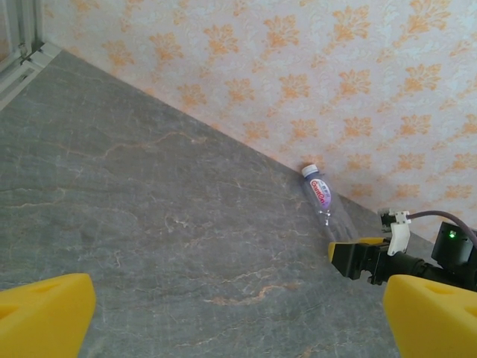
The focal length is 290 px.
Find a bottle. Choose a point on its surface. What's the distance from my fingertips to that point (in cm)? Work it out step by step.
Where the fingertips would meet: at (238, 288), depth: about 9.4 cm
Bottle: at (340, 230), depth: about 55.8 cm
Forward = object depth - fingertip depth = 55.8 - 9.4 = 46.4 cm
Right of the fingertips: about 20.0 cm
Down from the fingertips: about 6.3 cm
Total distance = sqrt(forward^2 + right^2 + down^2) = sqrt(46.4^2 + 20.0^2 + 6.3^2) = 50.9 cm
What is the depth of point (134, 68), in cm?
52.3
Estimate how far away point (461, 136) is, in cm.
50.6
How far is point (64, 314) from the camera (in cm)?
8.0
